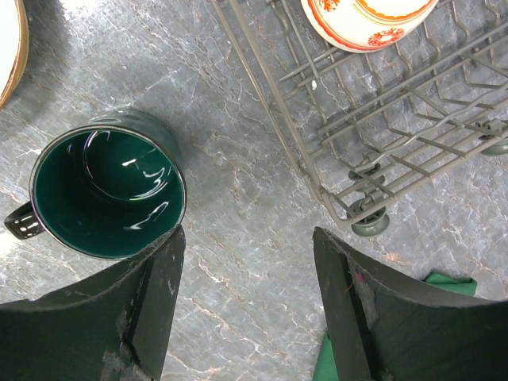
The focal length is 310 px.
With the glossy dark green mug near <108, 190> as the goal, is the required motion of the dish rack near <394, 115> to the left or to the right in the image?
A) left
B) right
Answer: A
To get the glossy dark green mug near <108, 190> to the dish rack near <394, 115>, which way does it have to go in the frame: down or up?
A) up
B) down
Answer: A
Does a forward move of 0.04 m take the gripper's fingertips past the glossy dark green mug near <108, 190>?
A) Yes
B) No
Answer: B
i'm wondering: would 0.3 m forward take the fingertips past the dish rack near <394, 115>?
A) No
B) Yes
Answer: B
